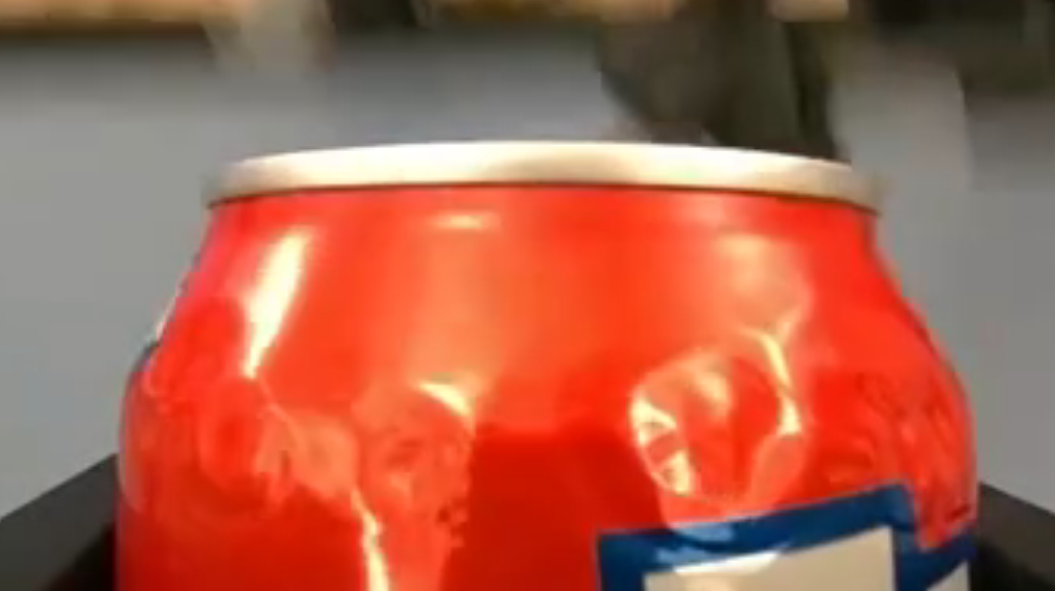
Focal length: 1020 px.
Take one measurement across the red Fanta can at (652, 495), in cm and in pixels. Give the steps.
Real size ≈ 6.2 cm
Endpoints: (123, 495), (975, 495)
Size in pixels = 975 − 123 = 852 px
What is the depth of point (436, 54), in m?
0.505
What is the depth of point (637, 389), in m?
0.062
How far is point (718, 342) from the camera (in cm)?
6.5
